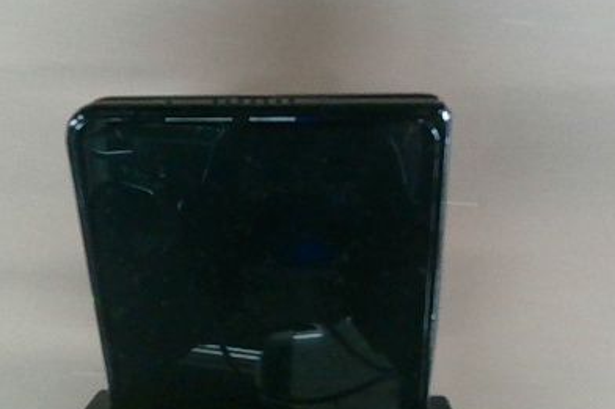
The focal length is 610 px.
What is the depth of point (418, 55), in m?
0.188
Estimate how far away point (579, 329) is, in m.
0.227
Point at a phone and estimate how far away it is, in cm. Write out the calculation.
Pixel: (262, 232)
Edge pixels: (101, 332), (433, 332)
Size in pixels = 433 − 101 = 332 px
Real size ≈ 7.0 cm
Distance from the camera = focal length × real size ÷ size in pixels = 610 × 7.0 ÷ 332 = 12.9 cm
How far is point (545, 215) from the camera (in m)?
0.209
